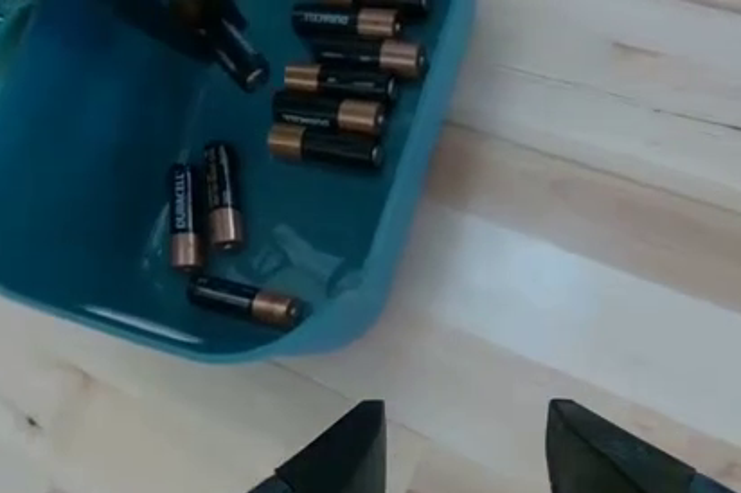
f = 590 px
Say the move that gets the fingers lined up with the dark battery near column 337, row 81.
1. 4.0 cm to the left, 6.8 cm down
2. 4.0 cm to the right, 6.8 cm down
3. 4.0 cm to the left, 6.8 cm up
4. 4.0 cm to the right, 6.8 cm up
3
if the hand moves 11 cm straight ahead, does it still fall short of the dark battery near column 337, row 81
1. Yes
2. No
1
Lateral offset, tool tip to the blue bin near column 114, row 107?
1. 13.4 cm to the right
2. 13.4 cm to the left
2
The copper-topped battery near column 313, row 110 is the target. How far do I shift sideways and vertically to align?
1. 5.1 cm to the left, 5.6 cm down
2. 5.1 cm to the right, 5.6 cm down
3. 5.1 cm to the left, 5.6 cm up
4. 5.1 cm to the right, 5.6 cm up
3
Along the approach direction, how far is the copper-topped battery near column 313, row 110 past the fingertips?
1. 16.8 cm
2. 28.8 cm
1
Would the jaws have to travel up or down in the wrist-cam image to be aimed directly at the blue bin near column 114, row 107?
1. down
2. up
2
Camera distance of the blue bin near column 114, row 107?
1. 39.2 cm
2. 63.1 cm
3. 15.1 cm
4. 24.3 cm
4
